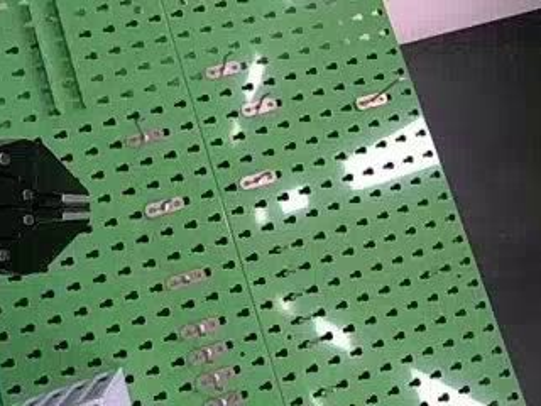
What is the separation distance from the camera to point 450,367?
2.621 ft

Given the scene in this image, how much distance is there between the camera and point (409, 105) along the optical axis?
0.85 meters

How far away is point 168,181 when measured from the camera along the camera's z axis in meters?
0.72

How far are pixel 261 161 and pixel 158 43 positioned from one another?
0.34 m

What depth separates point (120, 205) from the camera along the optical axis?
27.33 inches

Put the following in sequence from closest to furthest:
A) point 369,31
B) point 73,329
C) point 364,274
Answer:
point 73,329
point 364,274
point 369,31

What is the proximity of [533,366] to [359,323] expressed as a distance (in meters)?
0.48

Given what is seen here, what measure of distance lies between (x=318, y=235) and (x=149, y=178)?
374 mm

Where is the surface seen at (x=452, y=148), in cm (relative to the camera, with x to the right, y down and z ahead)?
(43.6, -13.2, 93.1)

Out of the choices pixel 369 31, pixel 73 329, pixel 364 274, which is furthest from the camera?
pixel 369 31

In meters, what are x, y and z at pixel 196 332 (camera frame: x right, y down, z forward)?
(-0.144, 0.252, 0.696)

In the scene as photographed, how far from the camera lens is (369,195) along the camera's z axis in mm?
807

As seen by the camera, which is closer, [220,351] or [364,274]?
[220,351]

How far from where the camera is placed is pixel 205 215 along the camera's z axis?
727mm

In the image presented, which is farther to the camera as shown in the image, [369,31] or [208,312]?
[369,31]

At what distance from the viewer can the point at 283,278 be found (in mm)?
744

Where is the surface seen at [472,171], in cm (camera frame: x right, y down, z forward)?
(48.6, -7.5, 93.7)

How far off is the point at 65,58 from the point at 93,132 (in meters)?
0.17

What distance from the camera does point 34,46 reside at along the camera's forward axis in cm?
70.3

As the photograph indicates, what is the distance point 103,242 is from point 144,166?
6.71 inches

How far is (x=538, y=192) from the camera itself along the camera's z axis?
3.181ft

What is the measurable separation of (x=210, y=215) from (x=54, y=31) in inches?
19.63

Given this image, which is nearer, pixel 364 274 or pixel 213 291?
pixel 213 291
